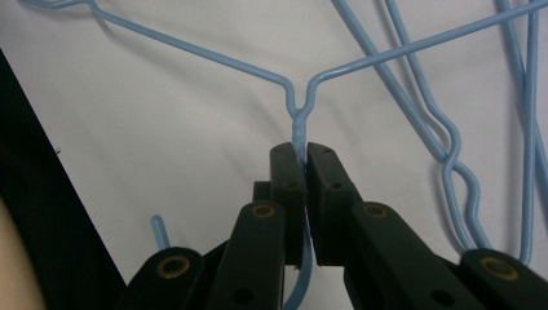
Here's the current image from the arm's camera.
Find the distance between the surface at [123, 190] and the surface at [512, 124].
A string stretched from the surface at [123, 190] to the surface at [512, 124] would measure 8.8 in.

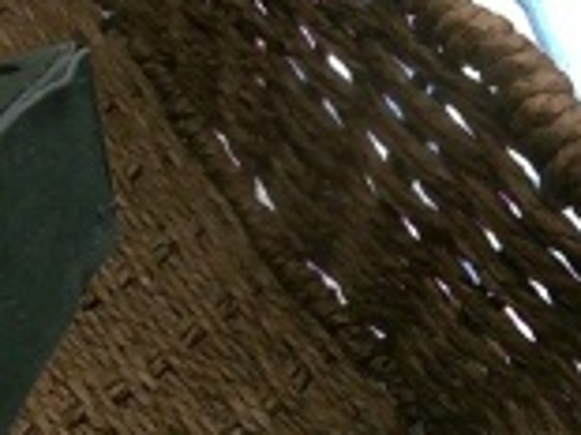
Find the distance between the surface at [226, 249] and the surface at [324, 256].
A string stretched from the surface at [226, 249] to the surface at [324, 256] would measure 1.3 in.

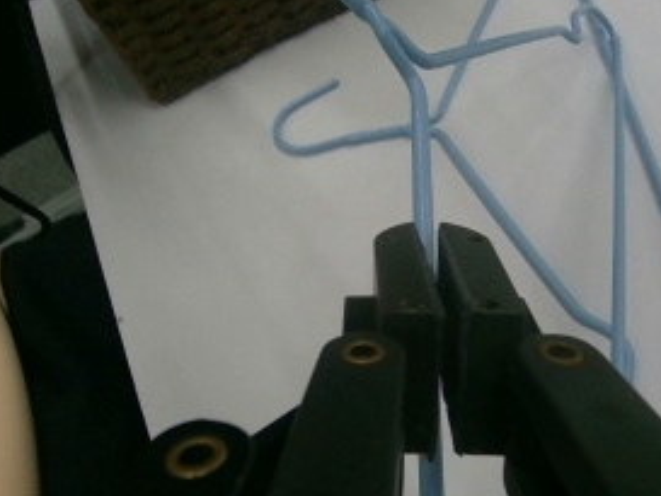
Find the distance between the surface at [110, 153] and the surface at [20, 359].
A string stretched from the surface at [110, 153] to the surface at [20, 359] would measure 5.5 in.

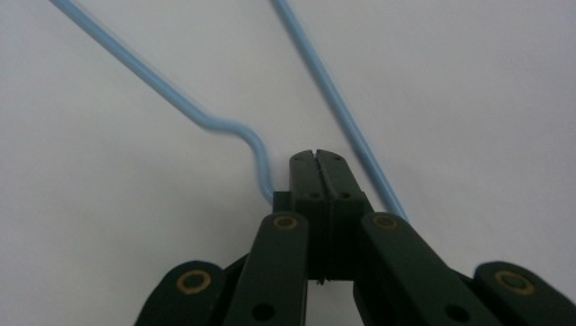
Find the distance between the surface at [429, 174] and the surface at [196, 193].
A string stretched from the surface at [429, 174] to the surface at [196, 193] would measure 3.6 in.

